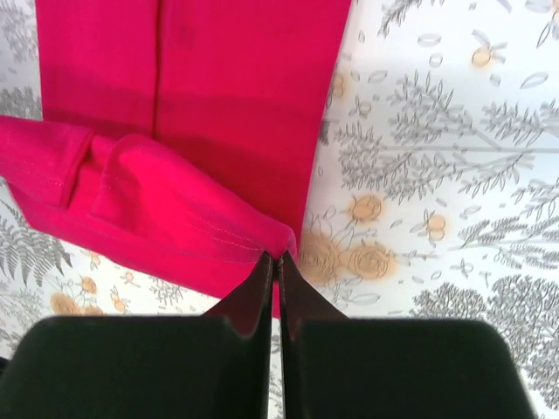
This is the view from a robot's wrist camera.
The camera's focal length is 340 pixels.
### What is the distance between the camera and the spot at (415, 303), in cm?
24.0 cm

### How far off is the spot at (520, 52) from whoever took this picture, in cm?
17.6 cm

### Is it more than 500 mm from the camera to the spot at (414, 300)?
nope

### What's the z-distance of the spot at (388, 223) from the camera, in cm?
22.7 cm

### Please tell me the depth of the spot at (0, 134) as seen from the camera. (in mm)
200 mm

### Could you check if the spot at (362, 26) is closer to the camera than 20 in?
yep

